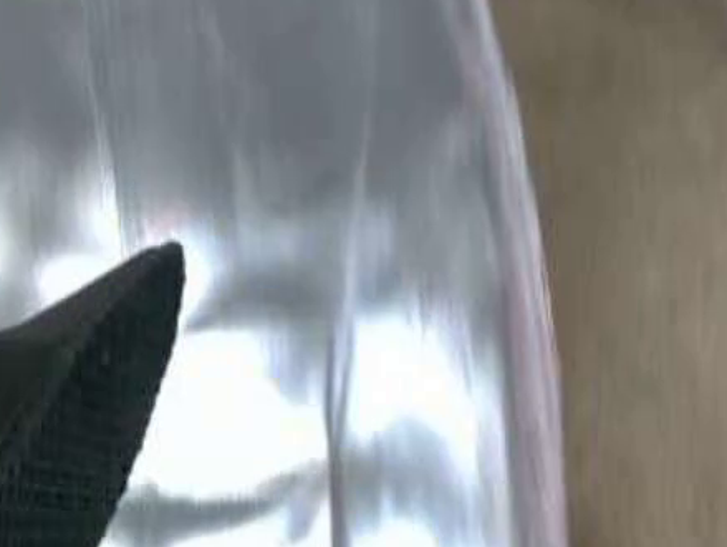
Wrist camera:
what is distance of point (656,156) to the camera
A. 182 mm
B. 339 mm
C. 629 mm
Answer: C. 629 mm
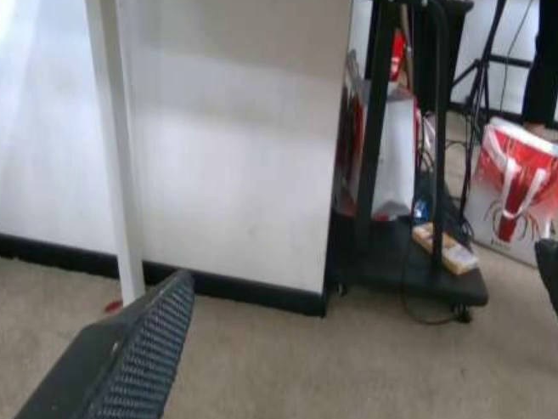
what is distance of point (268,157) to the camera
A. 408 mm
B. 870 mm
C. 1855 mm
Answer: B. 870 mm
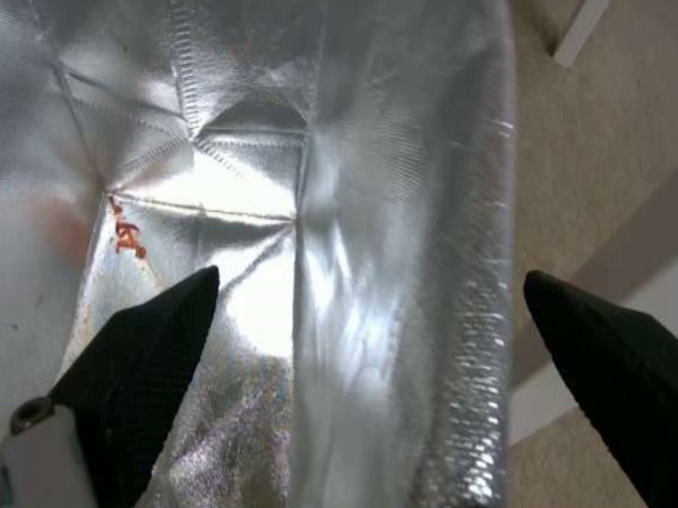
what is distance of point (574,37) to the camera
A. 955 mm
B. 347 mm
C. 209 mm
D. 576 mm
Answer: D. 576 mm
